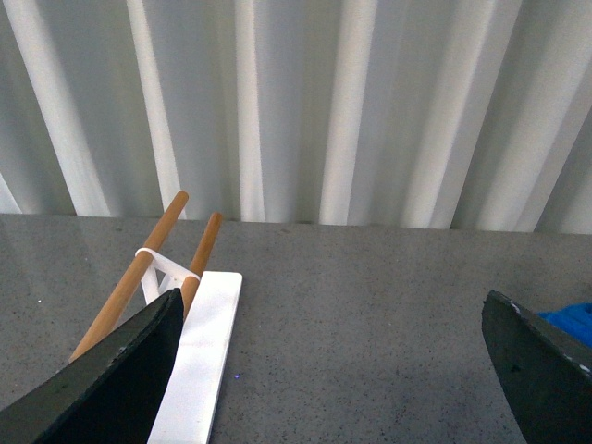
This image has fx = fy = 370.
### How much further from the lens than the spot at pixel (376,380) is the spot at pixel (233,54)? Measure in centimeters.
14.4 centimeters

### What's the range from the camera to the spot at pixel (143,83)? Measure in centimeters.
53.0 centimeters

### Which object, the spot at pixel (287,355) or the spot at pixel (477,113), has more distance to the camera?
the spot at pixel (477,113)

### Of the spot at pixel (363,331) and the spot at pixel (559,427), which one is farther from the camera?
the spot at pixel (363,331)

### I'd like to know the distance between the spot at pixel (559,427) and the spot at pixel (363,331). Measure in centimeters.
39.6 centimeters

